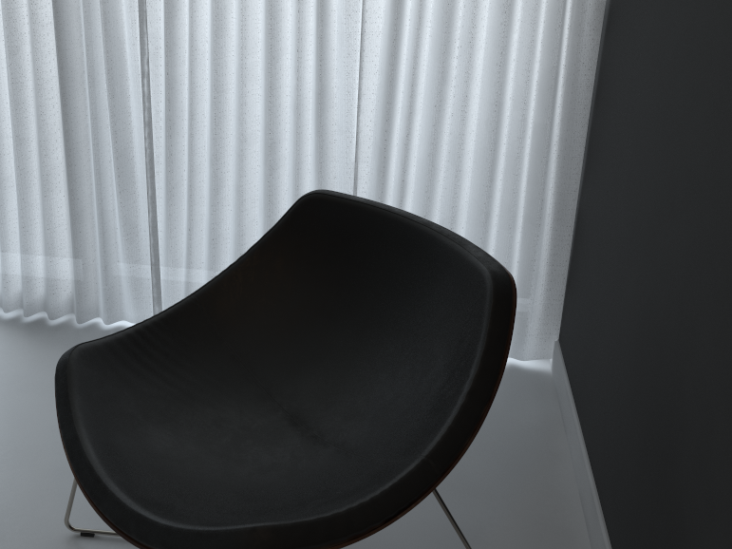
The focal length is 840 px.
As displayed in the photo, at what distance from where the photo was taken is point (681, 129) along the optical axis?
58.3 inches

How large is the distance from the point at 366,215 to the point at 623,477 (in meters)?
0.75

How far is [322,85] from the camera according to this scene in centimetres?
224

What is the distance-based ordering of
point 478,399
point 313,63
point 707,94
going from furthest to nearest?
1. point 313,63
2. point 478,399
3. point 707,94

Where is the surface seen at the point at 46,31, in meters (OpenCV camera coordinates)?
(-0.91, -0.69, 2.29)

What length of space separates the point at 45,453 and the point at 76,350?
56cm

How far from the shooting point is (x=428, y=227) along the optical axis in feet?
5.82

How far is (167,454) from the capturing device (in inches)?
65.3

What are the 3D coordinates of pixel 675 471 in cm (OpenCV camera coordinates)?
(50, 32, 143)

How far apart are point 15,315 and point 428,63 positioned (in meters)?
1.55

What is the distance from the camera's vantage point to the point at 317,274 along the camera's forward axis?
1.92 meters

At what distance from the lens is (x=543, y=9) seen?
2169mm

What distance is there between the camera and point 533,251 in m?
2.41

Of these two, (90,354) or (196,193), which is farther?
(196,193)

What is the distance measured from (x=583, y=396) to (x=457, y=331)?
65 centimetres

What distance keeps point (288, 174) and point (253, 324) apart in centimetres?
66

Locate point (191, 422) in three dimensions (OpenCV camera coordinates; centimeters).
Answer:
(-36, 30, 176)

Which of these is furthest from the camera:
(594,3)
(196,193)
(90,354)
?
(196,193)

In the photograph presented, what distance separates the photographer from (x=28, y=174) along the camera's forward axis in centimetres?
247

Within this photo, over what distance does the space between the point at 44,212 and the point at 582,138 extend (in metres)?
1.59

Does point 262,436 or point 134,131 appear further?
point 134,131

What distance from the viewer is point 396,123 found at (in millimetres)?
2327

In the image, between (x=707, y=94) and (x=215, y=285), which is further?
(x=215, y=285)
